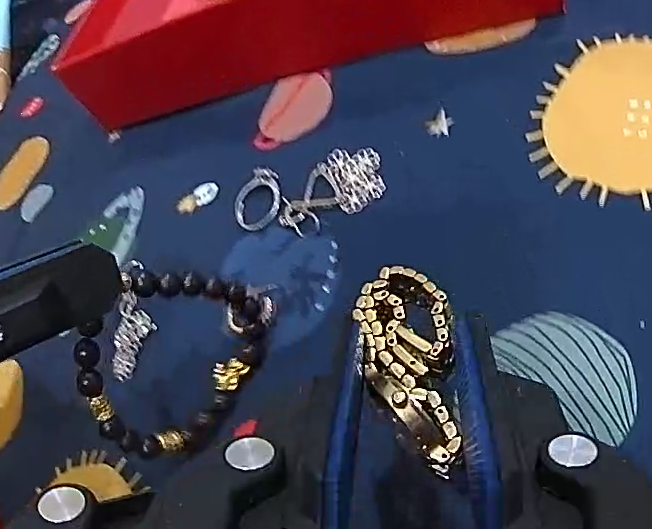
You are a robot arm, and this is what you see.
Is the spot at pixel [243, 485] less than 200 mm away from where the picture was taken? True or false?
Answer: True
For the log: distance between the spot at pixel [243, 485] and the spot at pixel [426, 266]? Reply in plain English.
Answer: Close to 126 mm.
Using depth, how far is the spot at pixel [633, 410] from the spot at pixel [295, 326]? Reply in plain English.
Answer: Somewhere around 109 mm.
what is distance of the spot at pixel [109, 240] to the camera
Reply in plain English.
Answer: Close to 272 mm.
